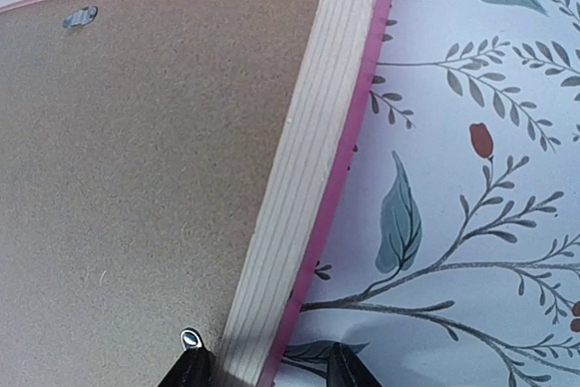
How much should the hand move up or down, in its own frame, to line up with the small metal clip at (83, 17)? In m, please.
up by 0.108

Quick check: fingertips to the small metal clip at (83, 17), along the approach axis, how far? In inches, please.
4.4

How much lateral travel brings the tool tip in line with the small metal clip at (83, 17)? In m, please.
left by 0.098

